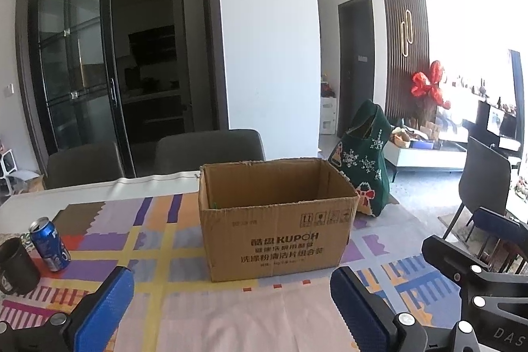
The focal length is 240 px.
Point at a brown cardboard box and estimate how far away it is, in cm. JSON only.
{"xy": [279, 217], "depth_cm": 32.6}
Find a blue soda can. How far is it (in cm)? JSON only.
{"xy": [45, 236], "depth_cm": 37.3}
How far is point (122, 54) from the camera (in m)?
2.90
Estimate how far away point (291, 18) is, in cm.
113.3
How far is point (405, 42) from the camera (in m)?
1.66
